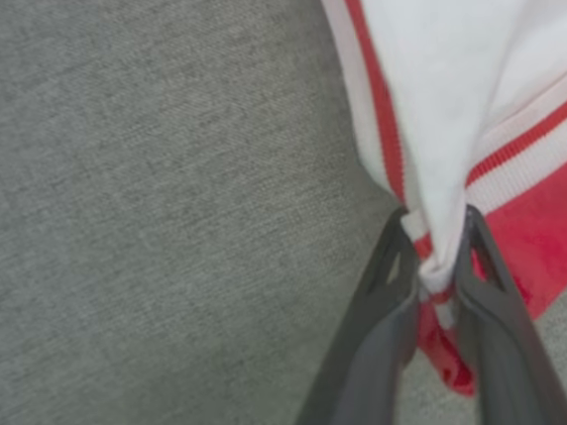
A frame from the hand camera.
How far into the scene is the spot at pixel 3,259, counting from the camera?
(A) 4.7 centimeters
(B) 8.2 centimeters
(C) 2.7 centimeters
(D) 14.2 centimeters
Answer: D
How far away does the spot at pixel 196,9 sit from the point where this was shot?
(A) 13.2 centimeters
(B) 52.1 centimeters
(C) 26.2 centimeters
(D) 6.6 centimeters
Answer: A
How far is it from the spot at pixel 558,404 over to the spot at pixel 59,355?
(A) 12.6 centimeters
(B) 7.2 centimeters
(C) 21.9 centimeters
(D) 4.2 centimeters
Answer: A
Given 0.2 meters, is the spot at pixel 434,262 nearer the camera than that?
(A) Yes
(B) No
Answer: A
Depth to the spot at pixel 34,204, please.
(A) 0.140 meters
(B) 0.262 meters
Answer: A
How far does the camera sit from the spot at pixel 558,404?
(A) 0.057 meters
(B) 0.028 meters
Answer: A
